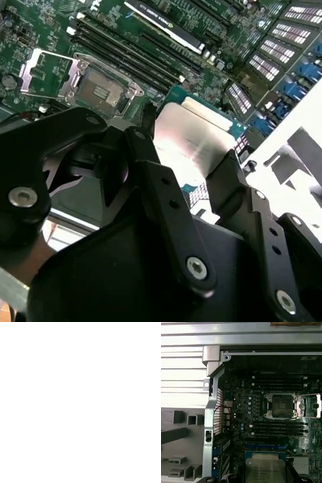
Depth of point column 293, row 416 from the viewer in mm?
359 millimetres from the camera.
Looking at this photo, what's the depth of the cpu @ column 265, row 469 in mm?
Looks like 143 millimetres.
Depth of point column 247, row 423 from the viewer in mm?
I'd say 371 millimetres.
What distance separates point column 164, row 332 from the camera in mm?
It's roughly 447 millimetres from the lens.
How much distance separates the camera from point column 181, row 396 in mm?
Looks like 422 millimetres.
How far off is point column 184, row 470 from whoever took this picture in mm?
389 millimetres from the camera.
